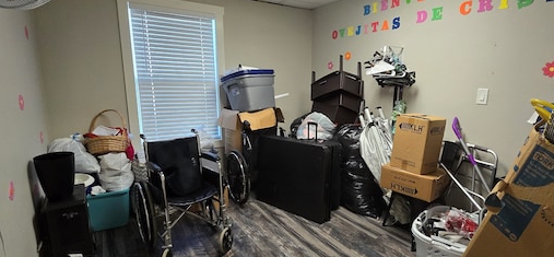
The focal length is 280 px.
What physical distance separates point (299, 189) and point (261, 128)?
705mm

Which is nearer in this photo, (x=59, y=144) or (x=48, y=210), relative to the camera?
(x=48, y=210)

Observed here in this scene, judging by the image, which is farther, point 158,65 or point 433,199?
point 158,65

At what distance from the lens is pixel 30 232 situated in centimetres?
163

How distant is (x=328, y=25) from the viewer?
11.1 feet

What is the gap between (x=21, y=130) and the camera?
1699 millimetres

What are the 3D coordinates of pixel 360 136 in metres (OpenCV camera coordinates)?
(0.76, 0.07, 2.54)

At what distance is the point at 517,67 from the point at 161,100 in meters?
3.03

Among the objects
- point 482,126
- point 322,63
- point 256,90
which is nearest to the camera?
point 482,126

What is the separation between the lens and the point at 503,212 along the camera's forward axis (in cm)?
82

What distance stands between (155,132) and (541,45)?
325cm

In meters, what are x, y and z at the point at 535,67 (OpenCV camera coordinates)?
(1.71, -0.40, 1.78)

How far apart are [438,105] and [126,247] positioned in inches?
109

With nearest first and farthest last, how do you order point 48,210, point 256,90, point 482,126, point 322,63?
point 48,210, point 482,126, point 256,90, point 322,63

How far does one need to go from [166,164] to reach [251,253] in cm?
92

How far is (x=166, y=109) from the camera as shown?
3004mm

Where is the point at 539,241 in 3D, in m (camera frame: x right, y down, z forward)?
(0.73, 0.31, 0.74)

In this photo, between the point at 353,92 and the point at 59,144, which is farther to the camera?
the point at 353,92

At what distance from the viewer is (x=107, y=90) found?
271 centimetres

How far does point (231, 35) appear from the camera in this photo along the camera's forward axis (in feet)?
10.4

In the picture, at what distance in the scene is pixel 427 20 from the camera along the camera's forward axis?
2361mm

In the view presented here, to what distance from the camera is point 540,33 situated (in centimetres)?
174

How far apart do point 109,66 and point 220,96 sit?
1.06 metres
